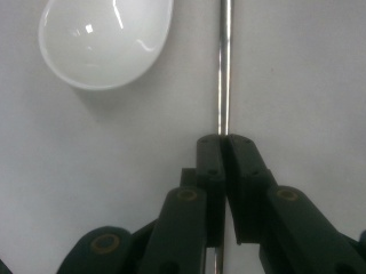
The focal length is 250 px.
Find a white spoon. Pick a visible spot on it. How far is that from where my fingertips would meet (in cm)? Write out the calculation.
Where the fingertips would meet: pixel (220, 151), depth ~ 11.2 cm
White spoon: pixel (103, 43), depth ~ 10.6 cm
Ahead = object depth - fingertip depth = 10.6 - 11.2 = -0.6 cm
Right of the fingertips ~ -5.1 cm
Down from the fingertips ~ -4.7 cm
Distance = sqrt(ahead**2 + right**2 + down**2) = sqrt((-0.6)**2 + (-5.1)**2 + (-4.7)**2) = 7.0 cm
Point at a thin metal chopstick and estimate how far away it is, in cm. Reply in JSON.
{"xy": [222, 68], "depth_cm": 10.7}
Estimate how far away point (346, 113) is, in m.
0.108
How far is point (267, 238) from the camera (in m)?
0.063
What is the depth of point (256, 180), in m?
0.064
